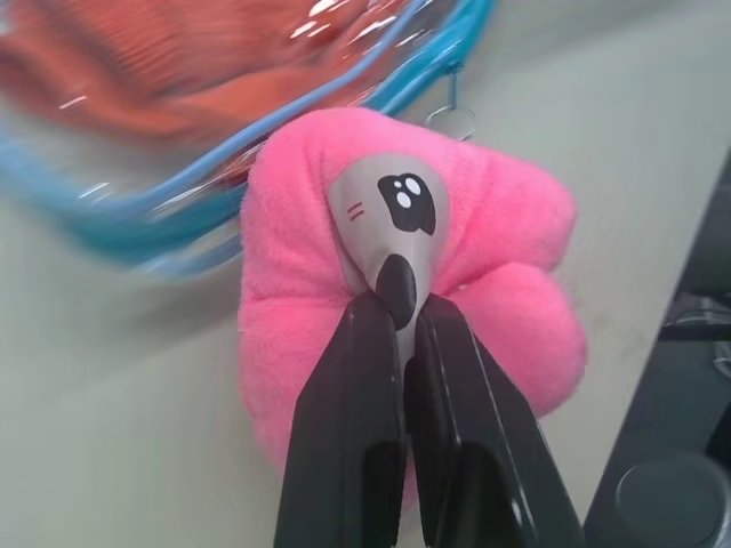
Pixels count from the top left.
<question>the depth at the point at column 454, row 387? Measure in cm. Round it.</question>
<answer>6</answer>
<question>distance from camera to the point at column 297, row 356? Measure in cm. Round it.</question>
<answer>10</answer>
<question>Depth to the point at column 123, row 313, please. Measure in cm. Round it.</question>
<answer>15</answer>
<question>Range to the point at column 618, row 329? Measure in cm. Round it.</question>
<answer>15</answer>
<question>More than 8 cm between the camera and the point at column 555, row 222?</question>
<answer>Yes</answer>
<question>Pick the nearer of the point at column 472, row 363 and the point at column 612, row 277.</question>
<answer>point at column 472, row 363</answer>
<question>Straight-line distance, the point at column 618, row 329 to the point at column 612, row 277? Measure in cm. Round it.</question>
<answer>2</answer>
